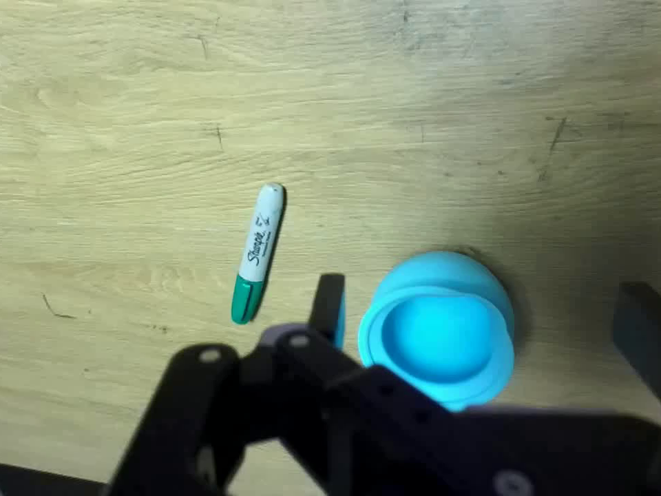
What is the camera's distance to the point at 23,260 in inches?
20.27

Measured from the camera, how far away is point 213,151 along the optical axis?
15.32 inches

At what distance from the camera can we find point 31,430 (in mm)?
657

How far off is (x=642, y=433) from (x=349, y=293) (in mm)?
327

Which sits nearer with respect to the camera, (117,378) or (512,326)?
(512,326)

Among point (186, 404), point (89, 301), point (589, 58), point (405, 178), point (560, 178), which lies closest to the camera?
point (186, 404)

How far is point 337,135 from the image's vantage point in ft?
1.152

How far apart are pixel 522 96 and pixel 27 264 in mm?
473

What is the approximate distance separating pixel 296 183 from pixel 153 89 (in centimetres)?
12.3

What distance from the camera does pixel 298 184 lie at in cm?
37.9

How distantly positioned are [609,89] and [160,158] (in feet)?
1.051

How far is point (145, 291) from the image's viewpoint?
1.585 feet

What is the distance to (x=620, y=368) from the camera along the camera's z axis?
1.187 feet

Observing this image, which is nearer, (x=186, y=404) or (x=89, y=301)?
(x=186, y=404)

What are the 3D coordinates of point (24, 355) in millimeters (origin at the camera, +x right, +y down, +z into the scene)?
(-335, 119, 589)

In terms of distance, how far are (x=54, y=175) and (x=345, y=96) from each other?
0.888 ft

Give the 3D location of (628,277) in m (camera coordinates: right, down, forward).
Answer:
(0.204, 0.021, 0.329)

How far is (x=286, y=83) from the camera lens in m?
0.346

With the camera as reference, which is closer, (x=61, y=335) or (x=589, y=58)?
(x=589, y=58)

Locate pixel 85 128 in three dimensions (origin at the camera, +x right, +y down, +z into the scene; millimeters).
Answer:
(-191, -94, 417)

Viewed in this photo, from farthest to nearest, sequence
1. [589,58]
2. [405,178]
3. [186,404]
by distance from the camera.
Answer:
[405,178] → [589,58] → [186,404]

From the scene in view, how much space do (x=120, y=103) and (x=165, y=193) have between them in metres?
0.074

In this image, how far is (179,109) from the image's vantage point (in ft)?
1.252
